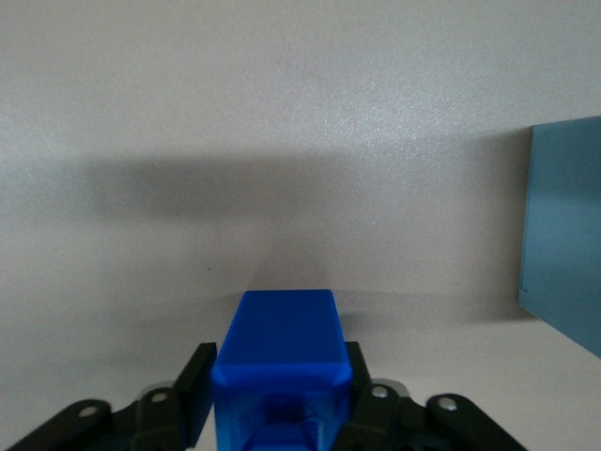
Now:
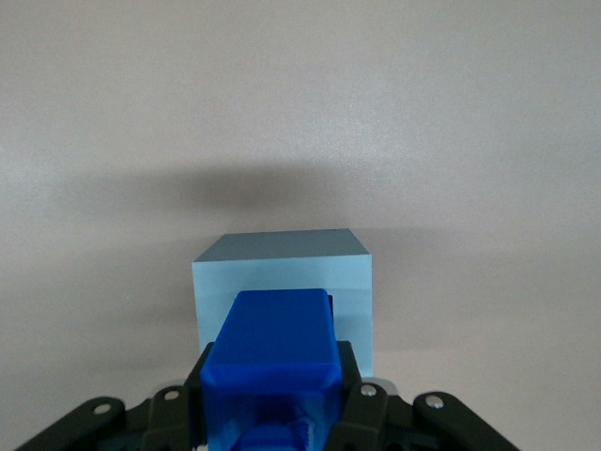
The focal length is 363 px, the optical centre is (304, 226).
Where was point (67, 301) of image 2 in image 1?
[284, 232]
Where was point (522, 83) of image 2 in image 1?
out of view
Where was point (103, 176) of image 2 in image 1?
[364, 34]
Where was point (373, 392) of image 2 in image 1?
on the gripper
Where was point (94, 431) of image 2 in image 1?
on the gripper
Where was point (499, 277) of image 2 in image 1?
out of view
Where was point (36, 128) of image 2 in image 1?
out of view
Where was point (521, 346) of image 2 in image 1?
out of view
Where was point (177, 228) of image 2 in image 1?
[466, 123]
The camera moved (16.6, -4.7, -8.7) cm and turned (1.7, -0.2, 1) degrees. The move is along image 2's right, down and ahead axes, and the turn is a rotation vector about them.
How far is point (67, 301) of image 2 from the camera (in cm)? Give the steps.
Match in image 1: (284, 232)
Lens distortion: small
Corrected for the turn = (284, 232) rotated by (-1.7, 0.2, -1) degrees = (285, 243)
Disparity in x = 285 − 67 = 218 px
Pixels from centre = 285 − 304 = -19 px
Depth = (focal length × move right − pixels from centre × move ahead) ÷ disparity = (363 × 16.6 − (-19) × (-8.7)) ÷ 218 = (6025.8 − 165.3) ÷ 218 = 5860.5 ÷ 218 = 26.9 cm
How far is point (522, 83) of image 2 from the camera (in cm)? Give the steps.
Match in image 1: out of view, so can't triangulate
Depth by eye ≈ 24.6 cm
